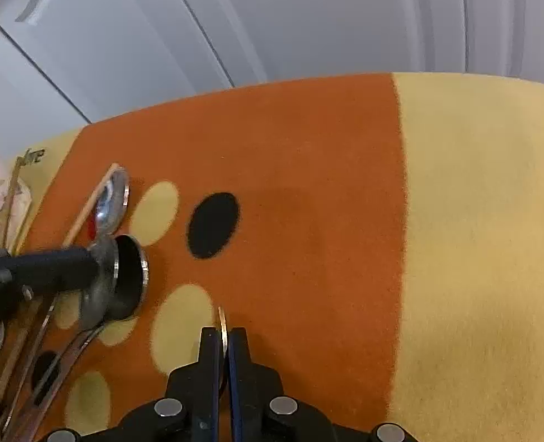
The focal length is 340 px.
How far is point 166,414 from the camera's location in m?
0.07

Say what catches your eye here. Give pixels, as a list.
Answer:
- gold fork (223, 322)

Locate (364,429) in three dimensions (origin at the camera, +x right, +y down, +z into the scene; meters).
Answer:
(0.034, 0.068, 0.096)

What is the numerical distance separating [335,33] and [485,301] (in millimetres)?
516

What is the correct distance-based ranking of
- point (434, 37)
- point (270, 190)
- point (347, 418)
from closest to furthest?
point (347, 418) < point (270, 190) < point (434, 37)

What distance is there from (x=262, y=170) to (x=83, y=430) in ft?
0.51

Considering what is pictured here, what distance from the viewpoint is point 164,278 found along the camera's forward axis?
0.505ft

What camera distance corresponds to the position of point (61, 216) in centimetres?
21.2

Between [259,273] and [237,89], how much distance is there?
0.444 feet

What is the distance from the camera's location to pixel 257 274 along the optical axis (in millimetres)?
141

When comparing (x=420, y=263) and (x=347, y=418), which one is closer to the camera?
(x=347, y=418)

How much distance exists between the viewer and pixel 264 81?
0.62 m

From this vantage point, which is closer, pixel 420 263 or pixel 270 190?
pixel 420 263

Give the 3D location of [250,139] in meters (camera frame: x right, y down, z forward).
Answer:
(-0.011, -0.045, 0.187)

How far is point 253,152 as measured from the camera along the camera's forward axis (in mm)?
180

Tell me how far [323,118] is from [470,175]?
0.08m

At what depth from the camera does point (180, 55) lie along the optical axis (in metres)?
0.59

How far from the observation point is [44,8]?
48.5 centimetres
